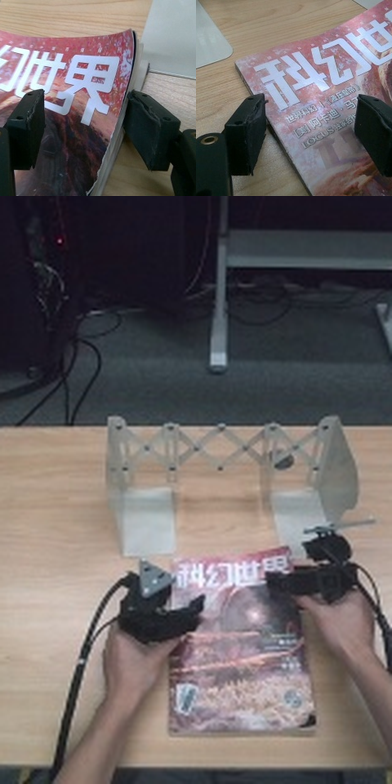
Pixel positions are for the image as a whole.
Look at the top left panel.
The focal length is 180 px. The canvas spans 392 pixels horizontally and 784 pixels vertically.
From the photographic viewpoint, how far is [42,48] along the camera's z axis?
13.9 cm

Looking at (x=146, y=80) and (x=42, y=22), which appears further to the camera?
(x=42, y=22)

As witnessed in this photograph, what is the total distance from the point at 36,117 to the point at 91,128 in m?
0.03

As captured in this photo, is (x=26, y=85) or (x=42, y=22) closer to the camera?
(x=26, y=85)

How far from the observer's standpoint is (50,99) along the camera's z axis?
0.390 feet

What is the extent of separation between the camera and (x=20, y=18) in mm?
171

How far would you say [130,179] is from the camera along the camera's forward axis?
4.29 inches

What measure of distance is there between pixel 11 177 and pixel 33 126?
2.9 cm

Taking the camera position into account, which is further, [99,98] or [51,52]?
[51,52]

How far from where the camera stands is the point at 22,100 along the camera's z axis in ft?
0.27

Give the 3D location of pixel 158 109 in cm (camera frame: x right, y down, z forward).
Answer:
(2.5, 0.5, 8.0)

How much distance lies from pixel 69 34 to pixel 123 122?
0.311 feet

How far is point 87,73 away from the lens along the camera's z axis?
0.11 meters

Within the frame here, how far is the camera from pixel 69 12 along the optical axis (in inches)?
6.25

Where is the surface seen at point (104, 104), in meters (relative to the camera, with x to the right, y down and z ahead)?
(0.003, 0.004, 0.100)

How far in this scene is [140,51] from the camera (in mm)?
110

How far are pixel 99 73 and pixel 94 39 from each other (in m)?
0.03
